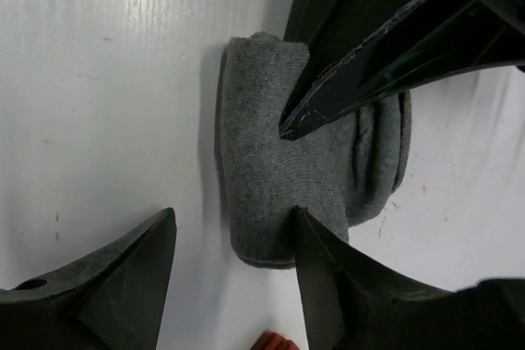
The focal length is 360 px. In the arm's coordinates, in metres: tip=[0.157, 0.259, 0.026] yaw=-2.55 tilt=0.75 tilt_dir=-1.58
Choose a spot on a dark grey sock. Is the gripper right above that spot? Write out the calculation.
Dark grey sock: pixel (341, 172)
Where the gripper would land: (232, 217)
Offset right in the picture ≈ 0.061 m
Offset up in the picture ≈ 0.011 m
Picture right, in the arm's axes = (cos(yaw), sin(yaw)) = (cos(-2.55), sin(-2.55)) = (-0.830, -0.558)
Picture up, in the arm's axes = (-sin(yaw), cos(yaw)) = (0.558, -0.830)
Move = offset right * picture right + offset up * picture up = 0.061 * (-0.830, -0.558) + 0.011 * (0.558, -0.830) = (-0.044, -0.043) m
Target = tip + move = (0.157, 0.259) + (-0.044, -0.043) = (0.113, 0.216) m
Distance to move = sqrt((-0.044)^2 + (-0.043)^2) = 0.062 m
Lined up (within 0.02 m)? 0.062 >= 0.02, so no
